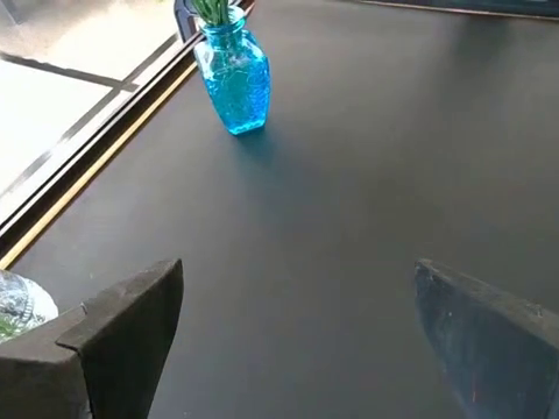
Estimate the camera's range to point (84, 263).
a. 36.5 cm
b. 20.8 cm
a. 36.5 cm

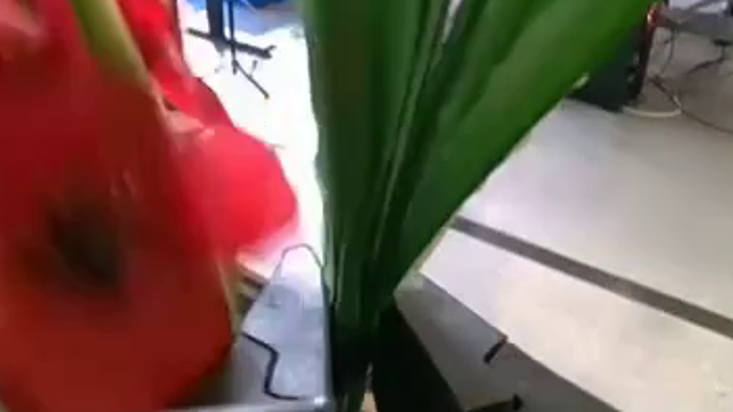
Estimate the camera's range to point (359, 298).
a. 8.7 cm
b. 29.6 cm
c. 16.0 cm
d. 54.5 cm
a. 8.7 cm

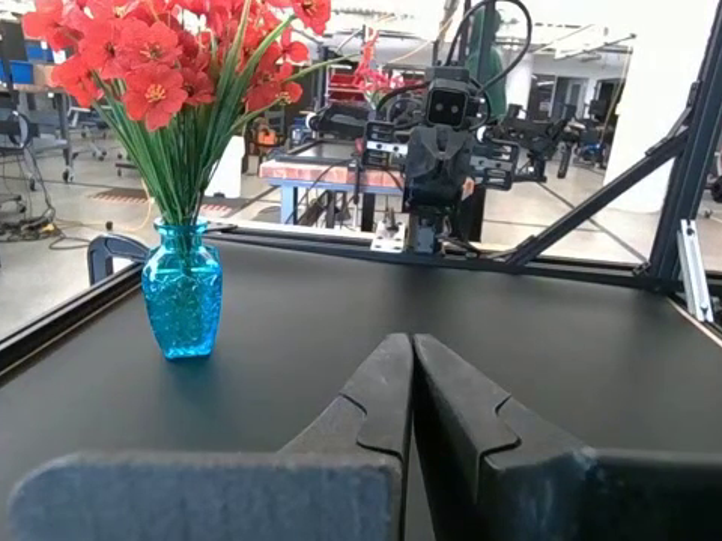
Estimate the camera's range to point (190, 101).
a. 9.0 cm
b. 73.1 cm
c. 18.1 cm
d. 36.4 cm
d. 36.4 cm

